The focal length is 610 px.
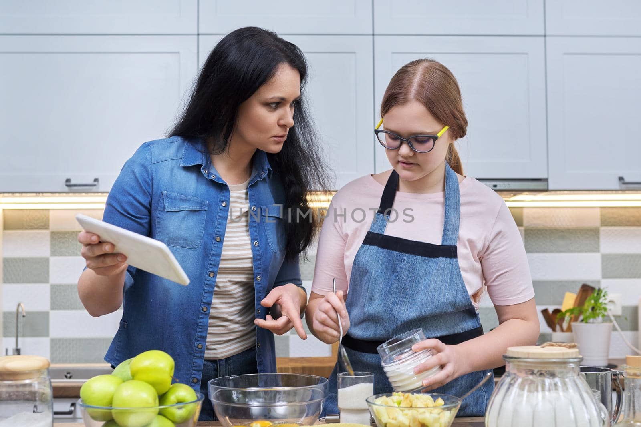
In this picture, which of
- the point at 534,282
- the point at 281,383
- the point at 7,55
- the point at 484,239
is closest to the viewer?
the point at 281,383

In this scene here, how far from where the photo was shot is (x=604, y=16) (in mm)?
2436

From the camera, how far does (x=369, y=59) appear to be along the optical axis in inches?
93.7

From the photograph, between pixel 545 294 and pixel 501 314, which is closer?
pixel 501 314

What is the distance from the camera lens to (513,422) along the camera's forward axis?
2.60ft

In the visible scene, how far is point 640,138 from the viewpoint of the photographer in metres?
2.43

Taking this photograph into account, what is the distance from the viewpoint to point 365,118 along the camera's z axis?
2.38 meters

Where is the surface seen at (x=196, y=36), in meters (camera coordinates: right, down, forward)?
(-0.48, -0.68, 2.34)

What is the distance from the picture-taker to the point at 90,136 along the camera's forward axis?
232 centimetres

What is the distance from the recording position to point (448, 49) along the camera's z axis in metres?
2.39

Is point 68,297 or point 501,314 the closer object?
point 501,314

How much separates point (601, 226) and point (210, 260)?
6.79 feet

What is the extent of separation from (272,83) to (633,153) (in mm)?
1732

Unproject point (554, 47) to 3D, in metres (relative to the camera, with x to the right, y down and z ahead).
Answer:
(0.93, -0.66, 2.41)

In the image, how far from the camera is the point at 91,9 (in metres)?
2.33

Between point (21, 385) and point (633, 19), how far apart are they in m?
2.53

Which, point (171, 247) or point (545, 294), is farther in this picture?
point (545, 294)

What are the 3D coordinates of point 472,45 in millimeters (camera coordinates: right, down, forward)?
(599, -663, 2400)

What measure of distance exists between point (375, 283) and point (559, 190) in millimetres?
1364

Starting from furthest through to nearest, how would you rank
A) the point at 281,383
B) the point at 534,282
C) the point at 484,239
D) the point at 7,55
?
the point at 534,282 > the point at 7,55 > the point at 484,239 > the point at 281,383

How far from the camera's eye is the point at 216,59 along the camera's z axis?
4.43 feet

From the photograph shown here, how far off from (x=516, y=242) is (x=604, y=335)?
1393 millimetres

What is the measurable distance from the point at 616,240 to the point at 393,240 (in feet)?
6.00
